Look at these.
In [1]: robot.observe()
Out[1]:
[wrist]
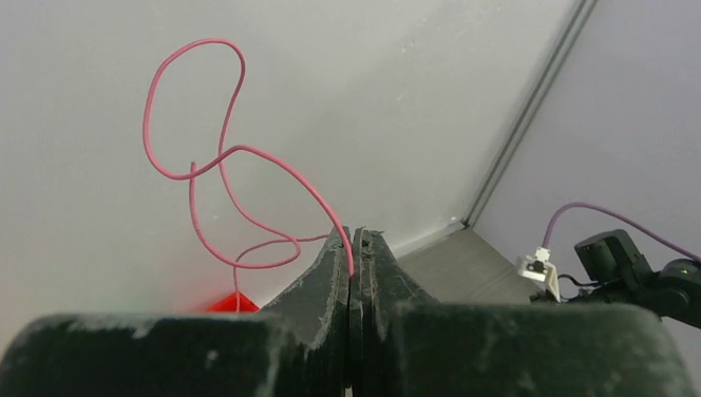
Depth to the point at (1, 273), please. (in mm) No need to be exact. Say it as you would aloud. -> Four hundred fifty-seven millimetres
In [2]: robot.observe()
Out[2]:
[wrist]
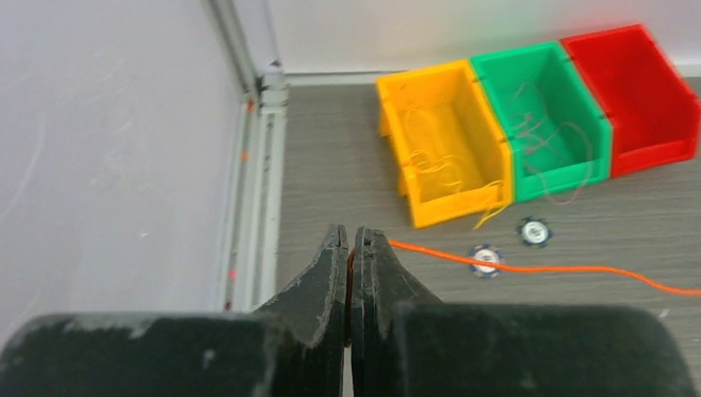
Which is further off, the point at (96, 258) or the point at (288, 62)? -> The point at (288, 62)
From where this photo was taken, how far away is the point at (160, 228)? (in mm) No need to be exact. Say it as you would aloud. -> Four hundred six millimetres
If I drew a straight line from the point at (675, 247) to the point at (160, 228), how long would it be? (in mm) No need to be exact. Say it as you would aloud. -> Five hundred sixty-two millimetres
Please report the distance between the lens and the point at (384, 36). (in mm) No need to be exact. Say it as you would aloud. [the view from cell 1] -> Five hundred eighty-nine millimetres
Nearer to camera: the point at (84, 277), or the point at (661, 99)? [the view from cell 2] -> The point at (84, 277)
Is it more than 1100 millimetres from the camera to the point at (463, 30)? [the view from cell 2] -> No
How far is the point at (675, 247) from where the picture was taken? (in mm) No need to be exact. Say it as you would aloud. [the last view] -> Five hundred twenty-two millimetres
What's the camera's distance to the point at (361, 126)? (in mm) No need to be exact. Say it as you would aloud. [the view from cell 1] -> Six hundred seventy-five millimetres
